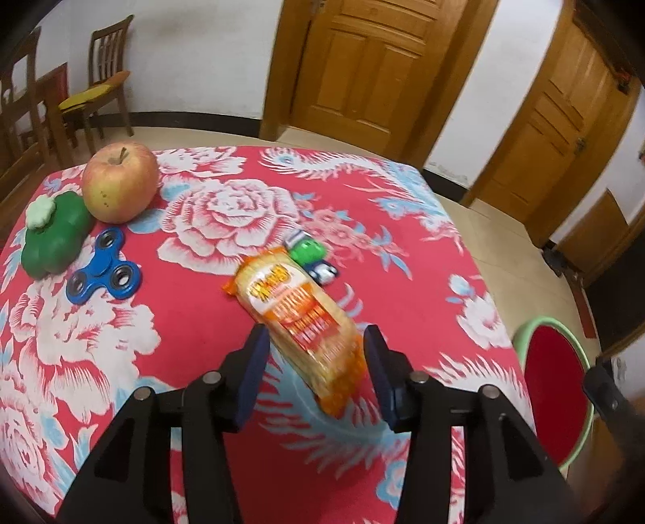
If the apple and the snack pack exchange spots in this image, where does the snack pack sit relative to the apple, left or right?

left

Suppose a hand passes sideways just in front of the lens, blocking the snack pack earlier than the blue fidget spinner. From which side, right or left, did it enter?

right

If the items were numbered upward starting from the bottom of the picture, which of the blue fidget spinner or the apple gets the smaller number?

the blue fidget spinner

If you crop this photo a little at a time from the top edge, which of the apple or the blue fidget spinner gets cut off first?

the apple

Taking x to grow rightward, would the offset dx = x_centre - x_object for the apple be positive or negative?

positive

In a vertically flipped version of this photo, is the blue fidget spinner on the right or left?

left

